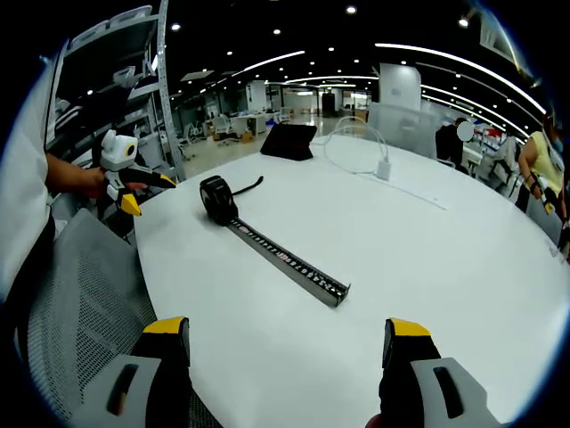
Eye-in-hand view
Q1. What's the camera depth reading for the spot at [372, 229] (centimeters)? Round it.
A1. 31

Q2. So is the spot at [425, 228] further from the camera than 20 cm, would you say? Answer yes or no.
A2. Yes.

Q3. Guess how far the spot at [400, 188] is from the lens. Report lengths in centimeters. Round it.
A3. 42

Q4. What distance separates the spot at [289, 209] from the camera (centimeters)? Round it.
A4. 37

